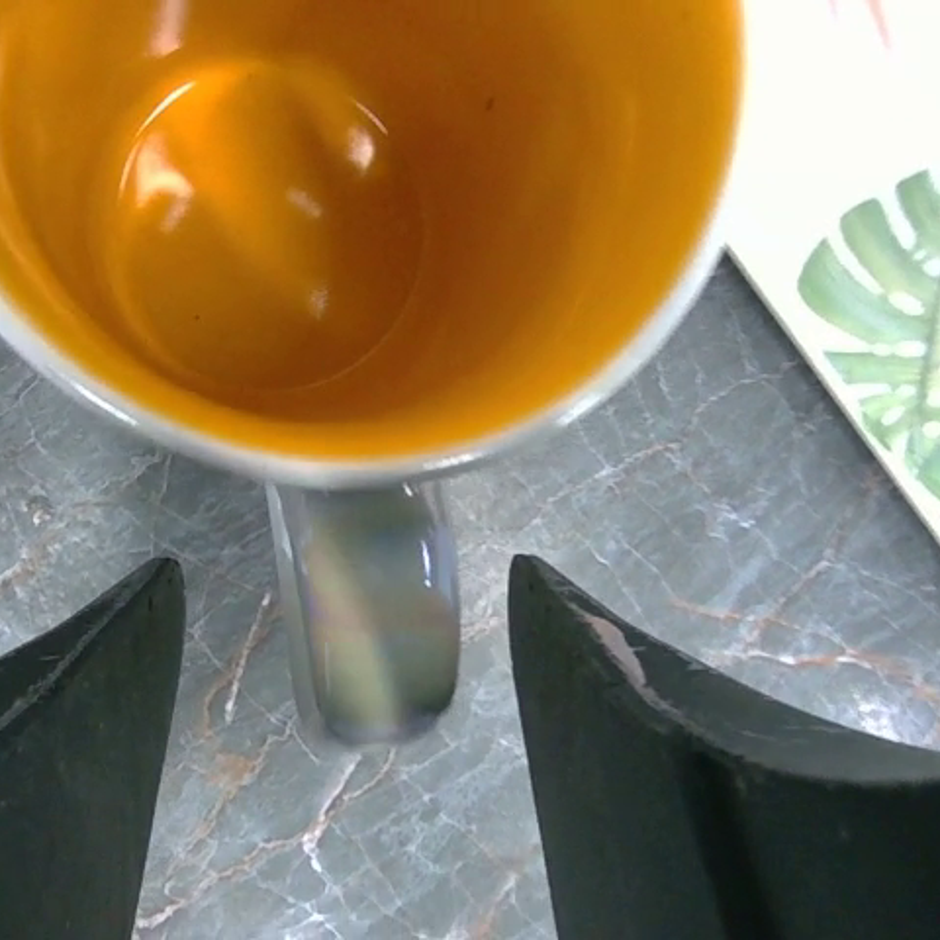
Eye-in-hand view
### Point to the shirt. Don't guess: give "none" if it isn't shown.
none

